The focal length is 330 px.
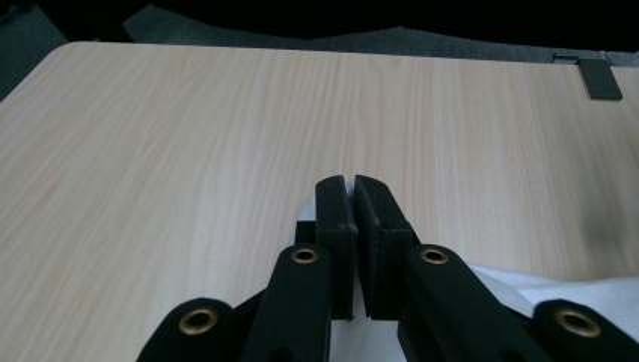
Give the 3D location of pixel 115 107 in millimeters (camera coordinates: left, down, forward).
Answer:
(178, -64, 286)

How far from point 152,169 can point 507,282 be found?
0.246 meters

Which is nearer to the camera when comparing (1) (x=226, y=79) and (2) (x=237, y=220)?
(2) (x=237, y=220)

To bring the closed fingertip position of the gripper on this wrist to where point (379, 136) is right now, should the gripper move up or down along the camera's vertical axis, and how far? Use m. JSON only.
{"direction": "up", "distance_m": 0.039}

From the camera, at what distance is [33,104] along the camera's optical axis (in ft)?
0.976

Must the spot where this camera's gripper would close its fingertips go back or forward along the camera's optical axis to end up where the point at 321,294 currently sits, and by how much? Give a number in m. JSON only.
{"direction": "back", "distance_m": 0.052}

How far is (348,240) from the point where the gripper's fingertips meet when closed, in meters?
0.033

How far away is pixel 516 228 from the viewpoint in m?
0.195

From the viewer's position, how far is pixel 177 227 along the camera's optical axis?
21.7cm

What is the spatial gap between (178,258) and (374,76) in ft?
0.681

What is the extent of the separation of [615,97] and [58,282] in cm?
40.7

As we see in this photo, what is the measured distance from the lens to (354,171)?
0.228m

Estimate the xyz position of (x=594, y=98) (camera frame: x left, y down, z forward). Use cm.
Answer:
(-20.9, -6.1, 24.5)

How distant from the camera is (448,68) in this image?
276mm

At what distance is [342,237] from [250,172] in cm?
16.5

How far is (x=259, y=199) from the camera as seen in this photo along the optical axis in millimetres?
222

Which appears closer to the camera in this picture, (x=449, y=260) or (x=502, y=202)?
(x=449, y=260)

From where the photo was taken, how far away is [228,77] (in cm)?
29.4

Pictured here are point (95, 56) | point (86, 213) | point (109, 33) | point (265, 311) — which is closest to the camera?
point (265, 311)

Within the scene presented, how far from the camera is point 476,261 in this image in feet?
0.612

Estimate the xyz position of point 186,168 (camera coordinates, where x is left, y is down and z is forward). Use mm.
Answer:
(98, -9, 242)

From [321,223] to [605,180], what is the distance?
221 millimetres

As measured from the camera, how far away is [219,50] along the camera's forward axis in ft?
1.037

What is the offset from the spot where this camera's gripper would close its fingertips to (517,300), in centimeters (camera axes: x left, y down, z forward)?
(-9.2, 5.5, 5.4)

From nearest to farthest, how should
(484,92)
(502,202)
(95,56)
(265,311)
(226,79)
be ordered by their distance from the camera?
1. (265,311)
2. (502,202)
3. (484,92)
4. (226,79)
5. (95,56)

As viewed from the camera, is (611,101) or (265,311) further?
(611,101)

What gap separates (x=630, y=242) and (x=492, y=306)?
196mm
